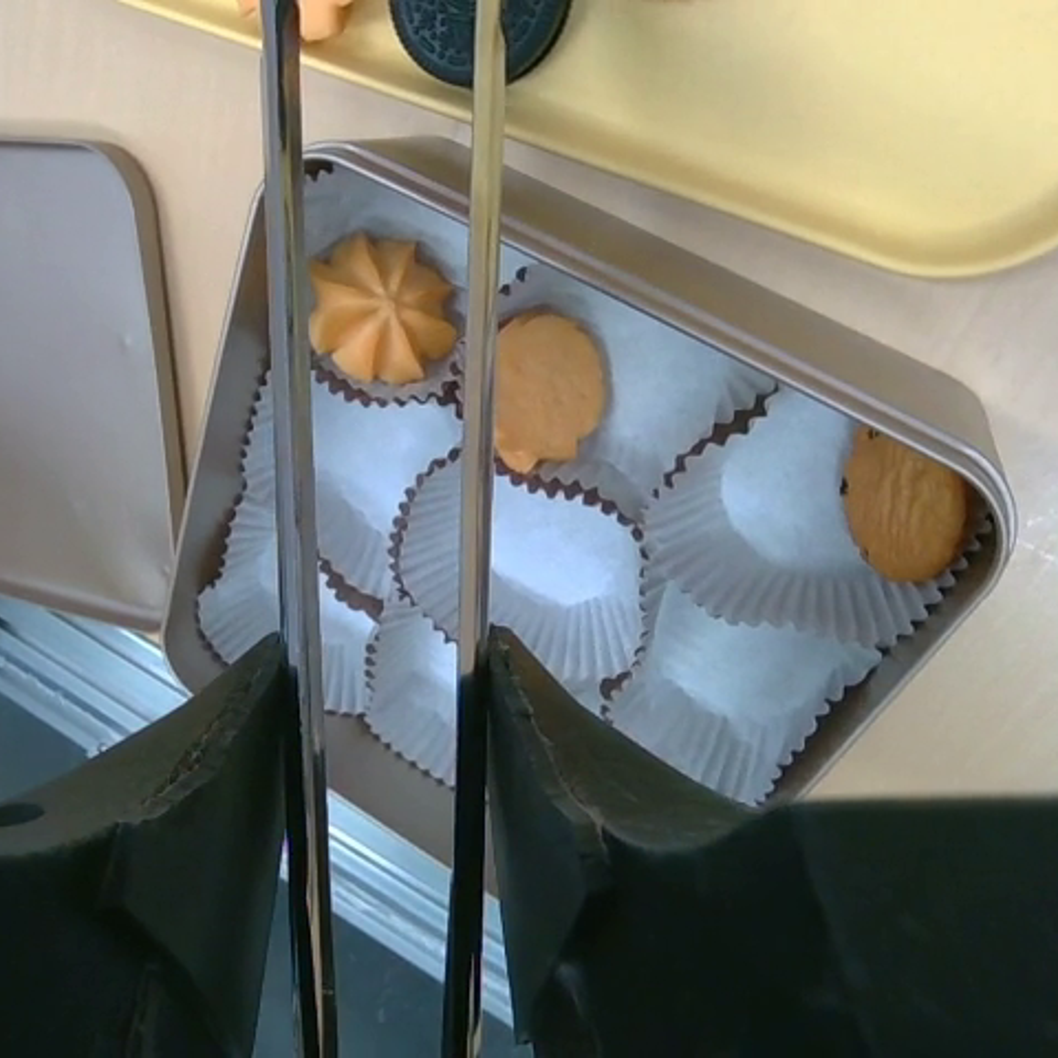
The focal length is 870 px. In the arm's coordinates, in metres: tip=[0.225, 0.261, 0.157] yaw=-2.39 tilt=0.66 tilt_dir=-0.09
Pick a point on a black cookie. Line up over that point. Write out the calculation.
Black cookie: at (439, 54)
Spot straight below the gripper: (586, 467)
Offset right in the image ≈ -0.045 m
Offset up in the image ≈ 0.103 m
Image right, in the arm's axes = (cos(yaw), sin(yaw)) = (cos(-2.39), sin(-2.39)) = (-0.731, -0.683)
Image up, in the arm's axes = (-sin(yaw), cos(yaw)) = (0.683, -0.731)
Move = offset right × image right + offset up × image up = -0.045 × (-0.731, -0.683) + 0.103 × (0.683, -0.731) = (0.103, -0.045) m
Target = tip + move = (0.225, 0.261) + (0.103, -0.045) = (0.328, 0.216) m
Distance to move = √(0.103² + (-0.045)²) = 0.112 m
Lined up before the move (within 0.02 m)? 0.112 ≥ 0.02, so no
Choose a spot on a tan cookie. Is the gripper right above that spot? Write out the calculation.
Tan cookie: at (904, 501)
Spot straight below the gripper: (586, 467)
Offset right in the image ≈ 0.077 m
Offset up in the image ≈ 0.006 m, after correcting for the viewing angle (in raw pixels, the point is below the landing spot)
Image right, in the arm's axes = (cos(yaw), sin(yaw)) = (cos(-2.39), sin(-2.39)) = (-0.731, -0.683)
Image up, in the arm's axes = (-sin(yaw), cos(yaw)) = (0.683, -0.731)
Move = offset right × image right + offset up × image up = 0.077 × (-0.731, -0.683) + 0.006 × (0.683, -0.731) = (-0.052, -0.057) m
Target = tip + move = (0.225, 0.261) + (-0.052, -0.057) = (0.173, 0.204) m
Distance to move = √((-0.052)² + (-0.057)²) = 0.077 m
Lined up (within 0.02 m)? 0.077 ≥ 0.02, so no
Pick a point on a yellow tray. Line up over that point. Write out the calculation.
Yellow tray: at (929, 137)
Spot straight below the gripper: (586, 467)
Offset right in the image ≈ 0.068 m
Offset up in the image ≈ 0.082 m
Image right, in the arm's axes = (cos(yaw), sin(yaw)) = (cos(-2.39), sin(-2.39)) = (-0.731, -0.683)
Image up, in the arm's axes = (-sin(yaw), cos(yaw)) = (0.683, -0.731)
Move = offset right × image right + offset up × image up = 0.068 × (-0.731, -0.683) + 0.082 × (0.683, -0.731) = (0.006, -0.106) m
Target = tip + move = (0.225, 0.261) + (0.006, -0.106) = (0.231, 0.155) m
Distance to move = √(0.006² + (-0.106)²) = 0.106 m
Lined up before the move (within 0.02 m)? 0.106 ≥ 0.02, so no
